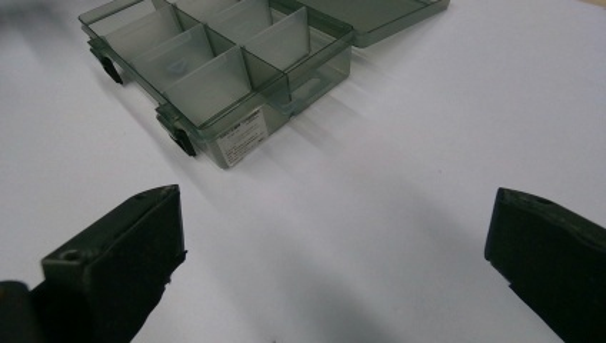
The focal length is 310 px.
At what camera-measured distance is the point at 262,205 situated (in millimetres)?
189

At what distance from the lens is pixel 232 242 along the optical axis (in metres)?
0.18

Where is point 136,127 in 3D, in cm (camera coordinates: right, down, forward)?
(-12.8, -3.4, 23.9)

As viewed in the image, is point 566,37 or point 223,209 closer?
point 223,209

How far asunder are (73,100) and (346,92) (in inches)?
9.15

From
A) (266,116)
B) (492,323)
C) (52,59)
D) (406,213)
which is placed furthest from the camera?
(52,59)

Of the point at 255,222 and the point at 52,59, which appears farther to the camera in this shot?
the point at 52,59

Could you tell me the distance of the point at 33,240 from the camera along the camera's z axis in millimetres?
190

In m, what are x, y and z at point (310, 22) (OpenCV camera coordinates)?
(0.007, -0.117, 0.243)

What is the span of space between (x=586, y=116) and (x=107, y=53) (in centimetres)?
34.2

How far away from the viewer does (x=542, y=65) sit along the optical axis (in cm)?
23.3

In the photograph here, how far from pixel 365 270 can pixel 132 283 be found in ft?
0.39

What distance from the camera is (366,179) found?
0.632ft

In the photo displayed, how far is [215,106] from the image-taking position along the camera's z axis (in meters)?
0.23

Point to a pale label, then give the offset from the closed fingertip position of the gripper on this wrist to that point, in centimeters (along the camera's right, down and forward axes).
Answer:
[243, 136], offset (-4.6, -2.8, 8.3)

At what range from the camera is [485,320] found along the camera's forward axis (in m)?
0.14

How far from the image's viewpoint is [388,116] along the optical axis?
0.22 metres

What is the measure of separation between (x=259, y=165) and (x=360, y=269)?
9.3 cm
